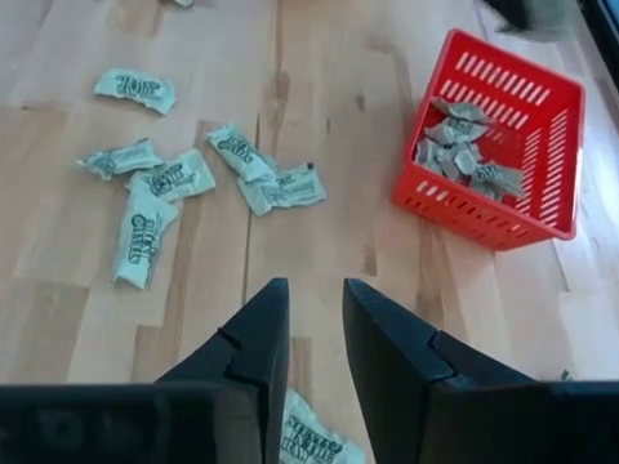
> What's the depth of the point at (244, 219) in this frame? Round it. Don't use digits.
twenty-eight centimetres
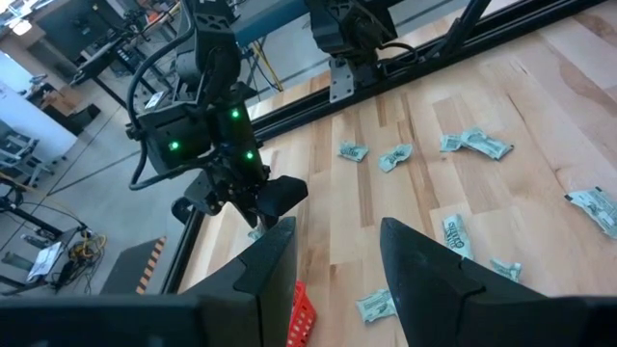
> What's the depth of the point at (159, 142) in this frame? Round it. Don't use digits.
thirty-three centimetres
